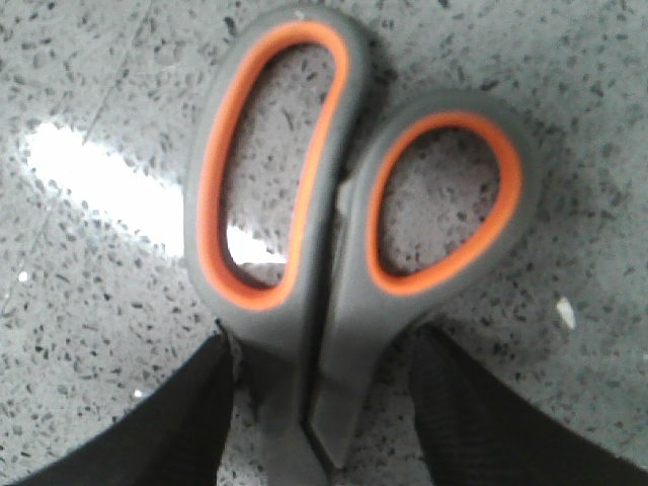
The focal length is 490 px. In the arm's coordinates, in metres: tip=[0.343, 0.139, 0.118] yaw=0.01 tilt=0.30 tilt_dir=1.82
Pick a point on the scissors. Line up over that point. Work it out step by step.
Scissors: at (314, 333)
Going straight down, the gripper lands at: (330, 365)
Gap right in the picture: about -0.003 m
Gap up in the picture: about 0.007 m
Picture right, in the arm's axes = (cos(yaw), sin(yaw)) = (cos(0.01), sin(0.01)) = (1.000, 0.010)
Picture up, in the arm's axes = (-sin(yaw), cos(yaw)) = (-0.010, 1.000)
Move = gap right * picture right + gap up * picture up = -0.003 * (1.000, 0.010) + 0.007 * (-0.010, 1.000) = (-0.003, 0.007) m
New position = tip + move = (0.343, 0.139) + (-0.003, 0.007) = (0.340, 0.146) m
Length of the move = sqrt((-0.003)^2 + 0.007^2) = 0.008 m
Lined up before moving (within 0.02 m)? 0.008 < 0.02, so yes
